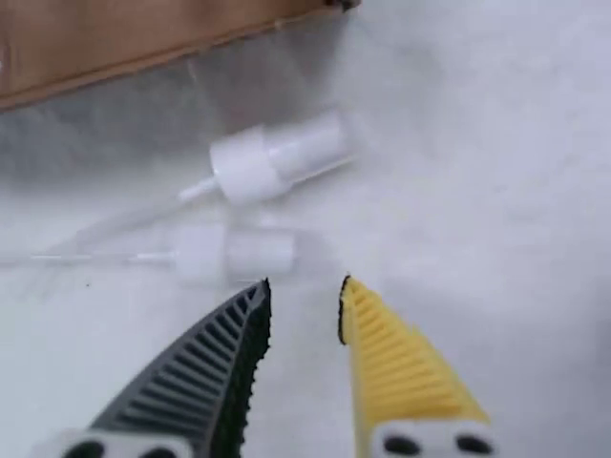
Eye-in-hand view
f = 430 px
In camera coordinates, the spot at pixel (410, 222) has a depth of 14.8 centimeters.
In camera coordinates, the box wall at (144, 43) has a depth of 13.1 centimeters.
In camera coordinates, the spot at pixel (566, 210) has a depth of 14.1 centimeters.
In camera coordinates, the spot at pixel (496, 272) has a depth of 15.1 centimeters.
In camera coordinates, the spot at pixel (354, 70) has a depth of 13.2 centimeters.
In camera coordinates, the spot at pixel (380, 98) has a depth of 13.4 centimeters.
